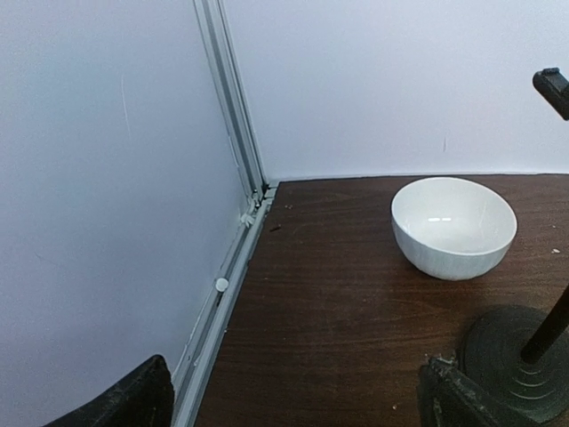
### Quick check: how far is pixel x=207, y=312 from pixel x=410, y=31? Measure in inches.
~17.5 in

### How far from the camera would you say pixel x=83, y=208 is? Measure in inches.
~7.2 in

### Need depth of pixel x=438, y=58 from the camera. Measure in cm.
~33.7 cm

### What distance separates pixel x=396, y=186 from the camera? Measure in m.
~0.404 m

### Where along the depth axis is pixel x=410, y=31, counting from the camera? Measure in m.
~0.324 m

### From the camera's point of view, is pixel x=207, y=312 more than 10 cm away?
yes

